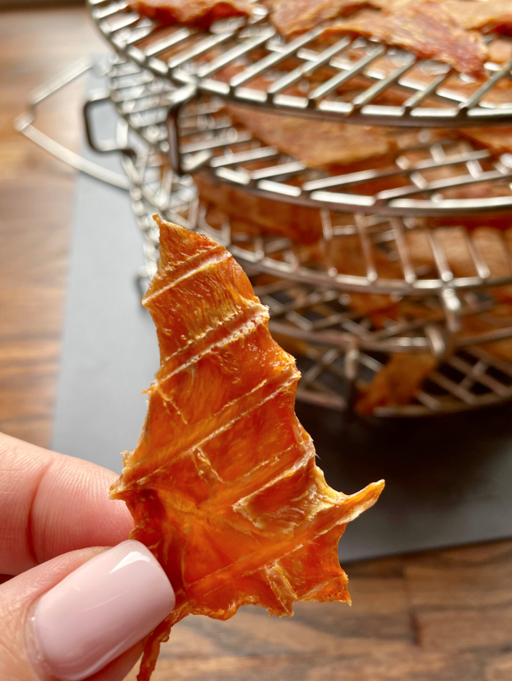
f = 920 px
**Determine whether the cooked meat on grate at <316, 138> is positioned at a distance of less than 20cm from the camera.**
no

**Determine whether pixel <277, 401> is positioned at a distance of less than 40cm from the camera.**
yes

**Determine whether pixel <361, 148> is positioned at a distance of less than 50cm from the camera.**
yes

